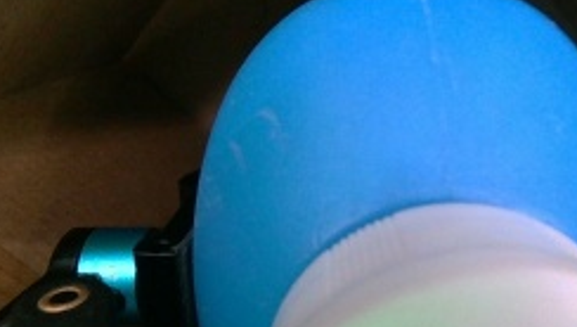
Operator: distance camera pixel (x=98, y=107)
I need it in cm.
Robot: about 15.7 centimetres
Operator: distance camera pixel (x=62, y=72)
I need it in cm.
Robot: about 14.9 centimetres
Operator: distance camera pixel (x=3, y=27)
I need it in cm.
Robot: about 9.7 centimetres
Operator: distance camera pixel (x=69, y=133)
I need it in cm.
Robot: about 13.2 centimetres
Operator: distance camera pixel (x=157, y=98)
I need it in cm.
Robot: about 20.5 centimetres
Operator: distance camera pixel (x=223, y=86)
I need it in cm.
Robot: about 21.7 centimetres
